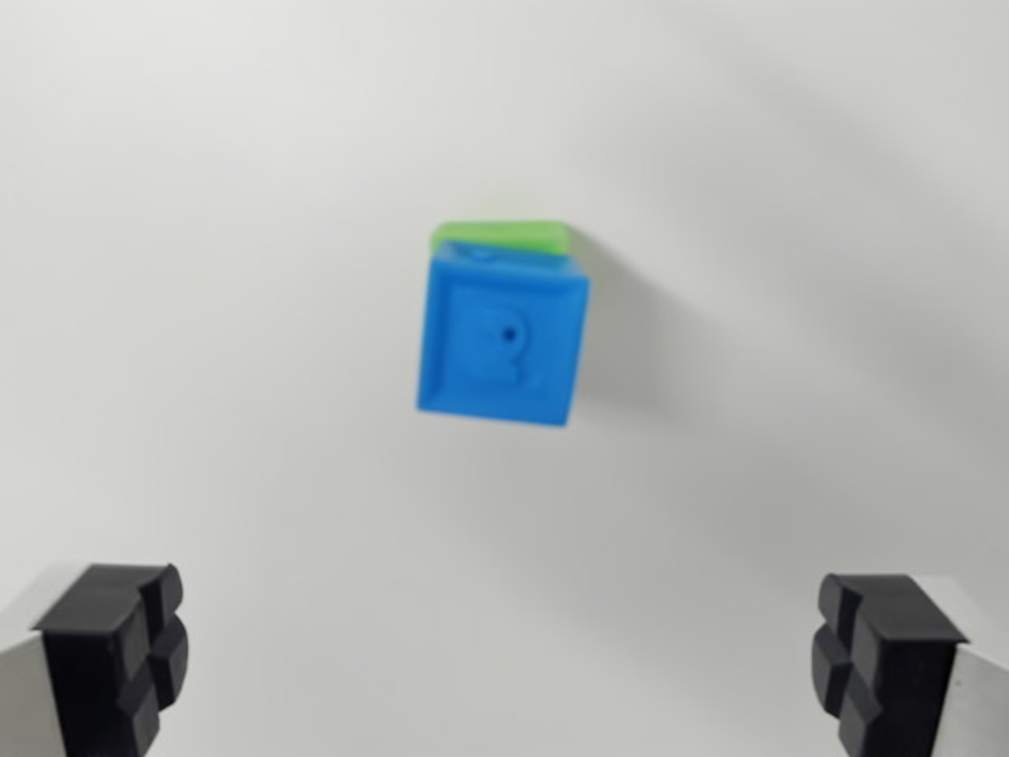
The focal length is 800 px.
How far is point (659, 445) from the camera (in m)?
0.388
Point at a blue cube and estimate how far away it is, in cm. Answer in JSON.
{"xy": [506, 308], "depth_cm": 26.8}
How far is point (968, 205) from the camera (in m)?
0.358
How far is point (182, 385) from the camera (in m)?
0.379
